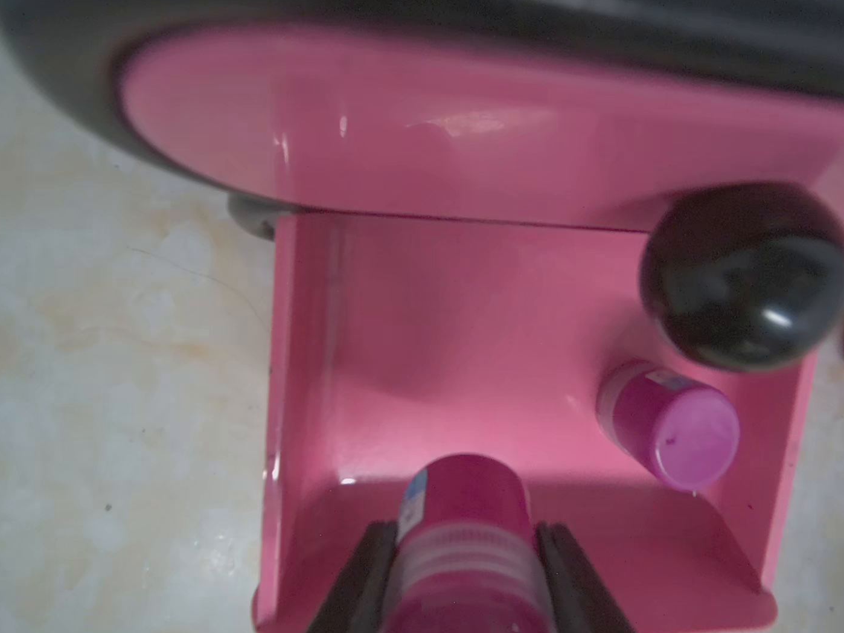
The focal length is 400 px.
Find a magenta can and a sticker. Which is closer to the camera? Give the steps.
Magenta can: at (668, 419), depth ≈ 12.8 cm
Sticker: at (410, 517), depth ≈ 8.5 cm
Depths: 8.5 < 12.8
Answer: sticker
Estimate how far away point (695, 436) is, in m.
0.13
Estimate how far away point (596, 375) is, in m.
0.16
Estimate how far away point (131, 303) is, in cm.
18.4
